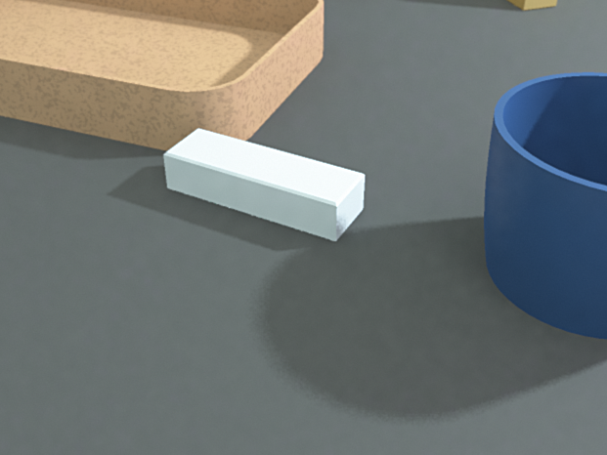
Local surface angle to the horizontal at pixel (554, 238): 87°
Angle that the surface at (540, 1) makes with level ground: 90°
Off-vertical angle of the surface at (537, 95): 0°
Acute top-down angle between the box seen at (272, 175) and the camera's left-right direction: 28°
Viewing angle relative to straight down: 54°
